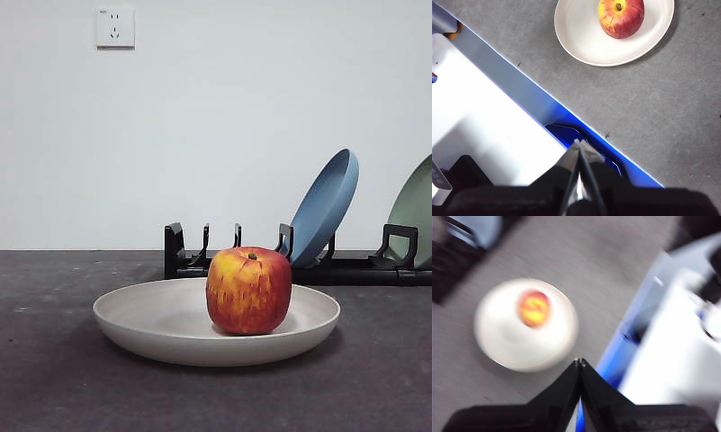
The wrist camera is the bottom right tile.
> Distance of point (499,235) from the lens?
53.2 cm.
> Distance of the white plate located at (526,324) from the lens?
45.4 cm.
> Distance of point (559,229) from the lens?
57.6 cm.
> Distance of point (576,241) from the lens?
56.1 cm.
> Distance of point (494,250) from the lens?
53.8 cm.
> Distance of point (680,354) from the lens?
43.7 cm.
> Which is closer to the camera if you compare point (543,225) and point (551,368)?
Point (551,368).
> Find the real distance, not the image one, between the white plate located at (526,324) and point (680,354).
33.8 cm.
